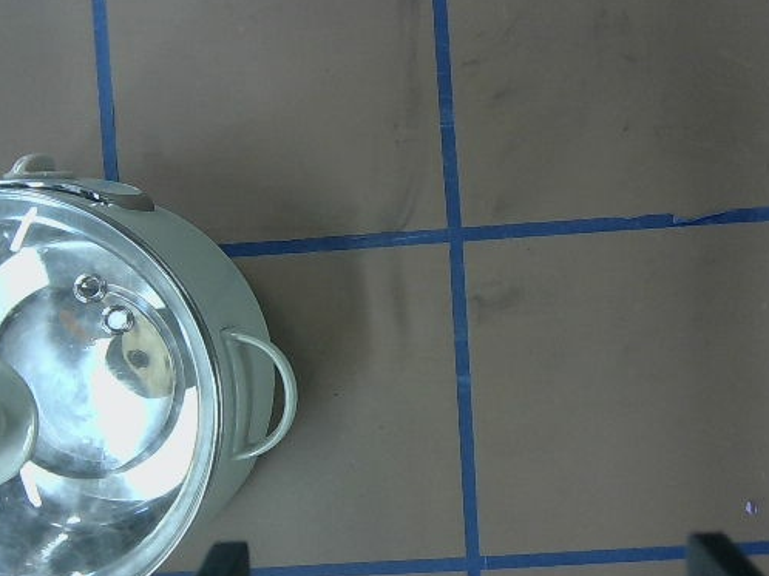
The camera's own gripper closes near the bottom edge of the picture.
(1) Approach-axis distance from fingertips to the pot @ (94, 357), please. Measure in inches. No need to be exact. Number only.
Solution: 12
(2) Q: lateral offset of the pot from the end effector's fingertips. Measure in inches. No need to be exact. Number only. Use signs: + is left.
Solution: +9
